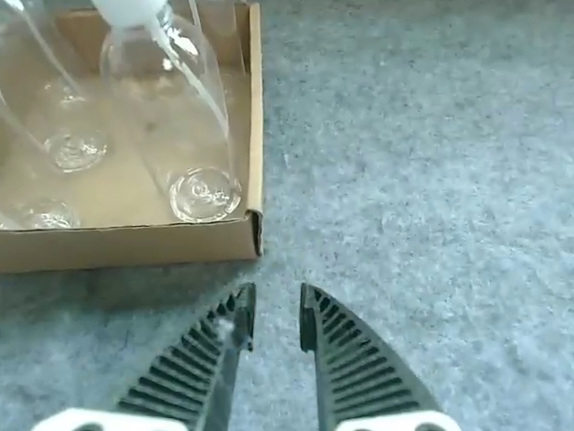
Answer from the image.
Q: From this vantage point, how far off is point <417, 387>? Give it in m. Just the number.
A: 0.086
Q: What is the depth value of point <444, 39>? Give it in m. Just the number.
A: 0.290
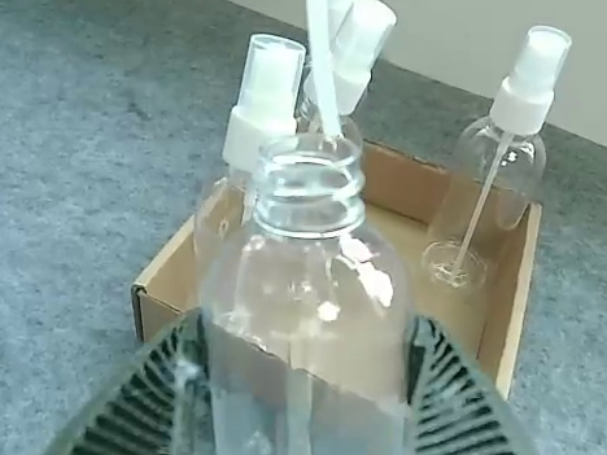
Q: From this vantage point, how far off is point <215, 106>? Give it in m. Just the number.
A: 0.411
Q: What is the depth value of point <461, 414>? Give it in m. Just the number.
A: 0.094
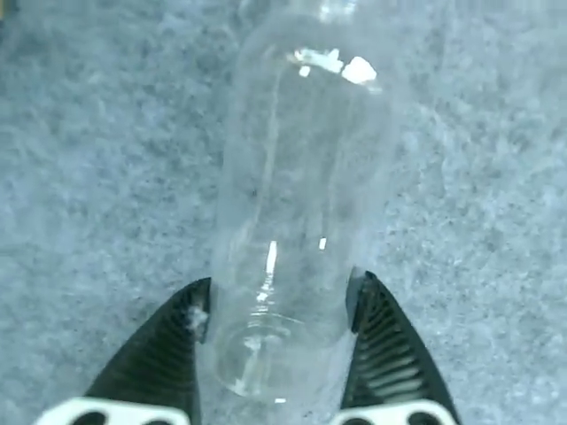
Q: From this vantage point, how far off is point <242, 104>? Give it in m. Just the number.
A: 0.115
Q: What is the depth value of point <437, 391>? Give it in m. Just the number.
A: 0.081
